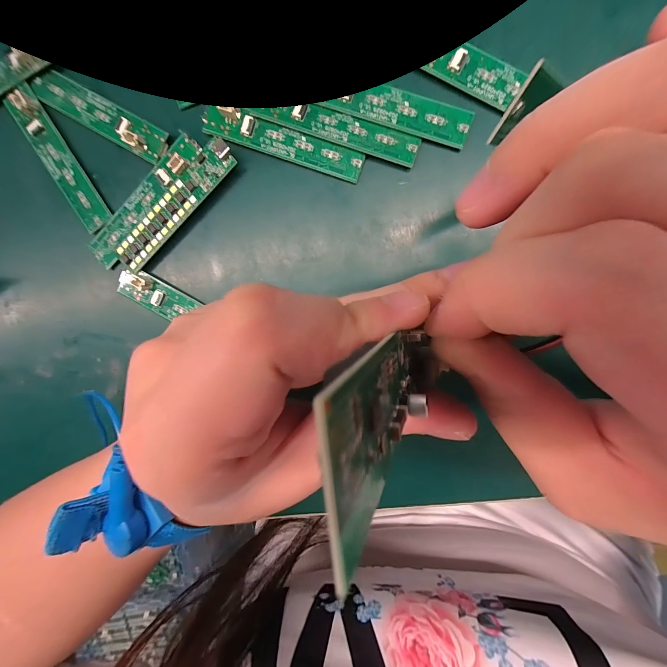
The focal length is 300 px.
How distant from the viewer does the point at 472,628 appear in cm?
12.8

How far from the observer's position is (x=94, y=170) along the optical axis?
167mm

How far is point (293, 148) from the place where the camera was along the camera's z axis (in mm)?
150

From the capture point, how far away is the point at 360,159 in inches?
5.83

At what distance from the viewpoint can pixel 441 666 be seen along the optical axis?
122 mm

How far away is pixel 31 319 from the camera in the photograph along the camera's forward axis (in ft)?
0.591

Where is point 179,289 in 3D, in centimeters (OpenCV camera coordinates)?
(-8.5, -2.4, 16.6)

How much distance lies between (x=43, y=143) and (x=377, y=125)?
18.1cm

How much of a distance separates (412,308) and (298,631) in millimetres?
158

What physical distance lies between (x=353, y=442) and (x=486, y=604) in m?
0.168

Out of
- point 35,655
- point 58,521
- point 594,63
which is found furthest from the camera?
point 594,63

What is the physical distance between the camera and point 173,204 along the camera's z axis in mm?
156

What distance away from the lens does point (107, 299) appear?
0.175 metres

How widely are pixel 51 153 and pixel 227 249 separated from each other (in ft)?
0.366

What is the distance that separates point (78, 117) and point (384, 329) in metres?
0.211

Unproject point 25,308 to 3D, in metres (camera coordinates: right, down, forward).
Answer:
(-0.186, -0.015, 0.181)

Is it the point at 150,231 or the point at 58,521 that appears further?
the point at 150,231

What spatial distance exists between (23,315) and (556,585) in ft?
1.154

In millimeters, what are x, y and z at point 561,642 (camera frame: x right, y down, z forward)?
(92, 125, 121)

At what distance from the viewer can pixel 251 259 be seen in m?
0.160

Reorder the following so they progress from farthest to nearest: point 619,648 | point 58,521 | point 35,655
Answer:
point 35,655 → point 619,648 → point 58,521

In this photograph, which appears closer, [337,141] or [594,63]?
[337,141]

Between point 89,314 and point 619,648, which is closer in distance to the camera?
point 619,648
